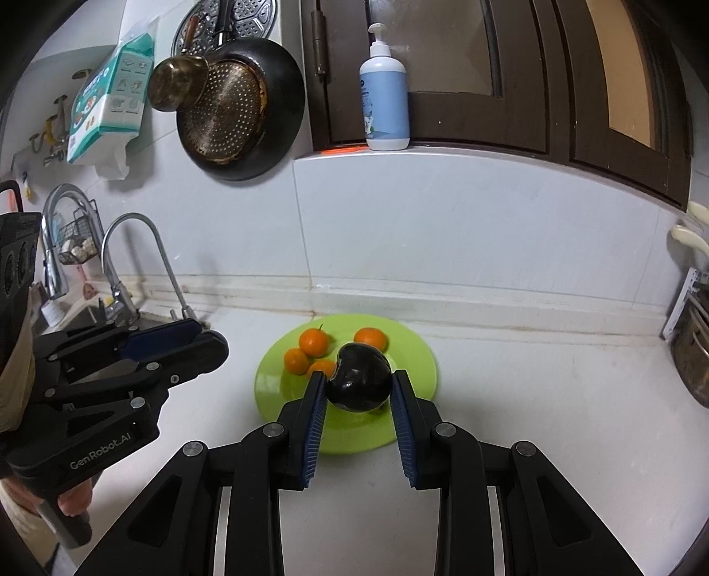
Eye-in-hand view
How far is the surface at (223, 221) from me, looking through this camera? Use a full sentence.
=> From the viewpoint of this photo, the surface at (223, 221) is 0.404 m away.
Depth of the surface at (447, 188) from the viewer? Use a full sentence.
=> The surface at (447, 188) sits 0.304 m from the camera.
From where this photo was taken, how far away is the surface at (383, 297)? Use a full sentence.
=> The camera sees the surface at (383, 297) at a depth of 0.402 m.
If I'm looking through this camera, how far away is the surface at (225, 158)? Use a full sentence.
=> Along the camera's viewing axis, the surface at (225, 158) is 0.301 m out.
